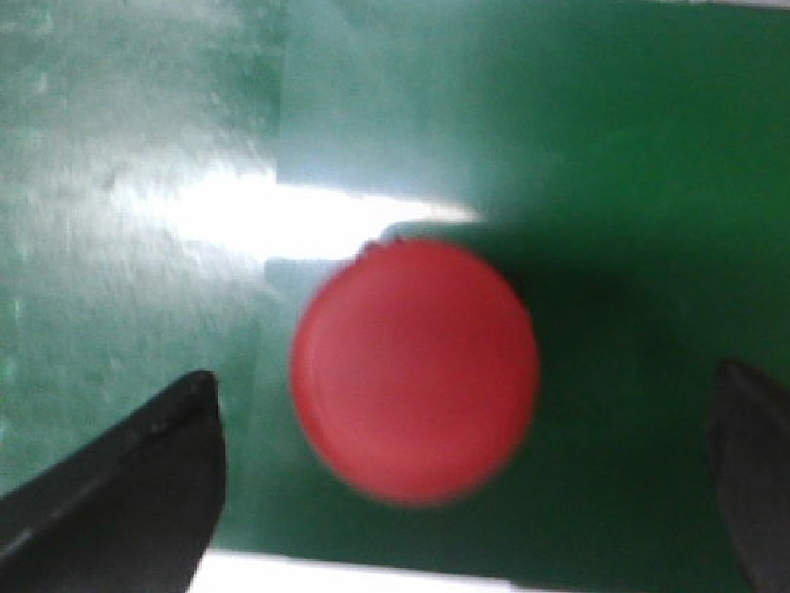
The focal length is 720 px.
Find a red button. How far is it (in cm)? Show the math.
Position in the image: (416, 358)
Edges: (326, 462), (506, 282)
Size in the image = sqrt((506 - 326)^2 + (462 - 282)^2) = 255 px
True size ≈ 4.6 cm
Depth = focal length * true size / size in the image = 720 * 4.6 / 255 = 13.0 cm
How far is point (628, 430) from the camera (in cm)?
18.4
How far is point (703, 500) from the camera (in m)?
0.183
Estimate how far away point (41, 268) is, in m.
0.184
